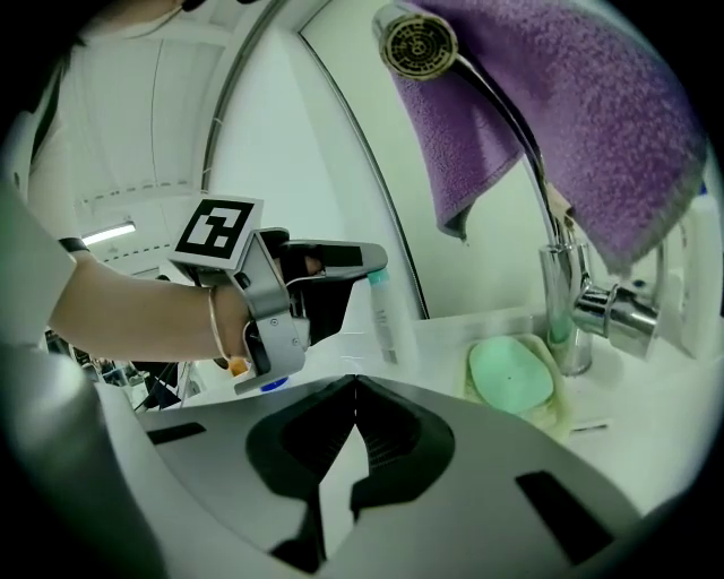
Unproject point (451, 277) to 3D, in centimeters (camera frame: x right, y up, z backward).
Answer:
(21.1, 3.1, -35.9)

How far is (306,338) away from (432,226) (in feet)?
1.179

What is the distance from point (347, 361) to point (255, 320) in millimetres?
216

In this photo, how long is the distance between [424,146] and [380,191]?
385mm

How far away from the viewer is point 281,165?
0.386m

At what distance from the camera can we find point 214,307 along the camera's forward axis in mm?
109

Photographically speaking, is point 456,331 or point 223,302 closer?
point 223,302

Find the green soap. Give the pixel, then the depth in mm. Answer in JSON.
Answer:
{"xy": [510, 372], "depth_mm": 100}

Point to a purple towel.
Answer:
(567, 126)

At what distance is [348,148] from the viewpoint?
0.367 metres

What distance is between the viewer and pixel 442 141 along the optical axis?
6.5 cm

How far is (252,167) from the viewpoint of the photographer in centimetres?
51.2

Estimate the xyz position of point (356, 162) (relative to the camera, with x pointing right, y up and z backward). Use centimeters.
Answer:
(-0.6, 33.2, -37.7)

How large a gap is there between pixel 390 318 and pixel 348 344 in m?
0.181

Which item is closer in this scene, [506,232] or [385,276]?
[385,276]

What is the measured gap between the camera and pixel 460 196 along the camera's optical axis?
76 millimetres

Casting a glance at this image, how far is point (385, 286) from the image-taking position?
18.0 cm

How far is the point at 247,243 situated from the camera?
10.6cm

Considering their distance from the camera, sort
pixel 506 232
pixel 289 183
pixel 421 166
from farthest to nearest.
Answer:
pixel 289 183 > pixel 421 166 > pixel 506 232
